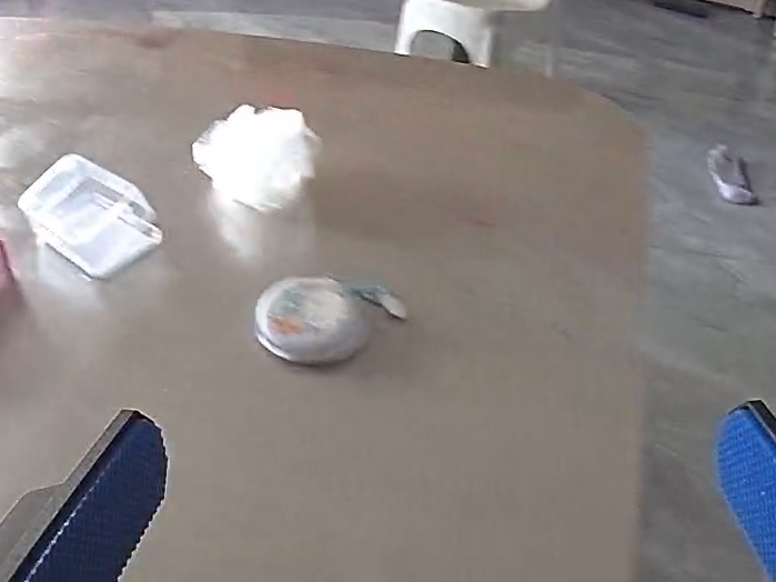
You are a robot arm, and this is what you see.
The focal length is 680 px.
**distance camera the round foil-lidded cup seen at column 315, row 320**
about 337 mm

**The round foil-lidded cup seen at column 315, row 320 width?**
about 60 mm

